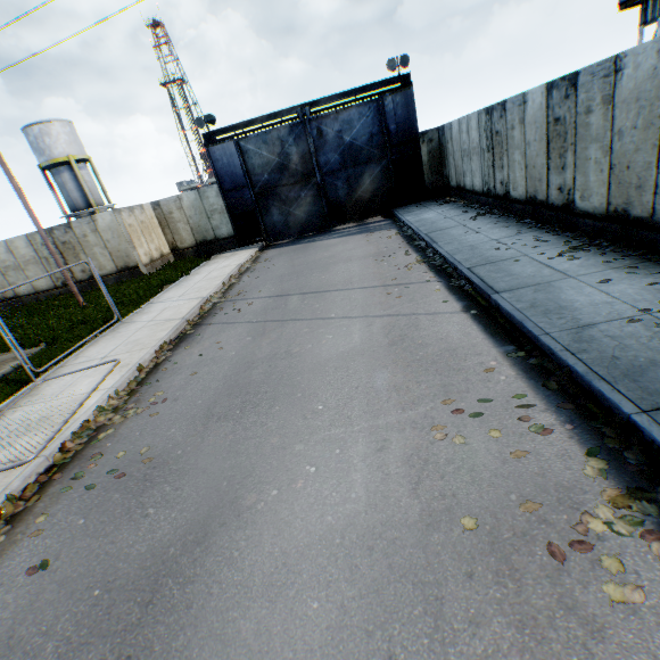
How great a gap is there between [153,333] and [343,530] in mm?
8478

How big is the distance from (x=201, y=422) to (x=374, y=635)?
397 centimetres

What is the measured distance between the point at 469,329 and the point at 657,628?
4.50 m

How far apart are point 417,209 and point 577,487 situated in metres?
16.9

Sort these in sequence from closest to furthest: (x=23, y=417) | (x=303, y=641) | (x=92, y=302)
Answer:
(x=303, y=641)
(x=23, y=417)
(x=92, y=302)

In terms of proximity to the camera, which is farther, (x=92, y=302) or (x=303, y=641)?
(x=92, y=302)

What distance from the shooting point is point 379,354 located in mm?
6309

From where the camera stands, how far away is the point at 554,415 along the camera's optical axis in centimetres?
406

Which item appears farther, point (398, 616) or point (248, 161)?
point (248, 161)

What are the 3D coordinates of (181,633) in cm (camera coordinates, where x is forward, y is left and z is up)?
(294, 121, -247)

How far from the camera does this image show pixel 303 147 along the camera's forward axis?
19.6 metres

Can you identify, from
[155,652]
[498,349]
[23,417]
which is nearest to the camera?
[155,652]

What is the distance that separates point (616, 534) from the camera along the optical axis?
9.22ft

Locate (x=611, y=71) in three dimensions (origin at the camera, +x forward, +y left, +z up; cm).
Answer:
(681, -523, 481)

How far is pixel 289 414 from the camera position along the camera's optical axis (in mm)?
5335

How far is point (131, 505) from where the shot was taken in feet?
14.5

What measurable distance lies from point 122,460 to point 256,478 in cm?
240

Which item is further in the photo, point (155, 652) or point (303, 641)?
point (155, 652)

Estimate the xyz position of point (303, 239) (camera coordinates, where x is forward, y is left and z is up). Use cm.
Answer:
(1989, 146, 493)

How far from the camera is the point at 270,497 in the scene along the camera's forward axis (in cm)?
400

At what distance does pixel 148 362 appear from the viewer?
27.9 feet

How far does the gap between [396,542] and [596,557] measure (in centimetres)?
150

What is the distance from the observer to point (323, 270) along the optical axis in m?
12.6
